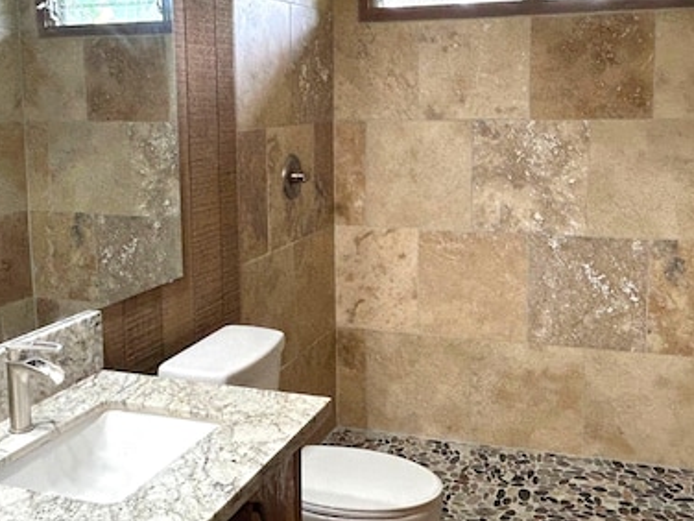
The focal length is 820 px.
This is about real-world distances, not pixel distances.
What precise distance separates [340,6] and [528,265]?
4.34ft

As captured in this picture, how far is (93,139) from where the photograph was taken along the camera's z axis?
202cm

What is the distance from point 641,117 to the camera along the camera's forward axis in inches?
123

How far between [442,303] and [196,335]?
1.33m

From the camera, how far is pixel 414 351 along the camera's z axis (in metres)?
3.60

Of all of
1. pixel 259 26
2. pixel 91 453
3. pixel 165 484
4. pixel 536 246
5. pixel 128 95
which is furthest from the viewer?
pixel 536 246

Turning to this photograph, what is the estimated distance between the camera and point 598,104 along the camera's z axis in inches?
124

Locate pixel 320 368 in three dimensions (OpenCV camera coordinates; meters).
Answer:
(-0.11, 0.45, 3.52)

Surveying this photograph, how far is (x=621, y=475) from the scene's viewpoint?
10.8 feet

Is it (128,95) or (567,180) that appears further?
(567,180)

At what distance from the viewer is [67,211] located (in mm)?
1938

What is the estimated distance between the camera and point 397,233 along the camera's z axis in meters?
3.53

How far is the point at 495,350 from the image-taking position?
11.4 ft

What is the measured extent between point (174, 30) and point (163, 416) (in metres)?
1.11

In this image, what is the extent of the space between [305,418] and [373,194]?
193cm

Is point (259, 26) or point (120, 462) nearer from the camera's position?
point (120, 462)

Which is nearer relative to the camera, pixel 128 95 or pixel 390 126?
pixel 128 95

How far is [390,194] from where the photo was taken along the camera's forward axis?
3.50 meters

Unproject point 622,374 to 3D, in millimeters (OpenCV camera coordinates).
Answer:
(1095, 447, 3345)

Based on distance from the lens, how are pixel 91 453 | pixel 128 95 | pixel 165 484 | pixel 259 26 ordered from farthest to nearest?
pixel 259 26, pixel 128 95, pixel 91 453, pixel 165 484

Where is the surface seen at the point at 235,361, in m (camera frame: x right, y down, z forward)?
(-0.30, 0.27, 2.21)

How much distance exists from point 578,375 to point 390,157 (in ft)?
3.85

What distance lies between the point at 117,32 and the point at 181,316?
2.74 ft
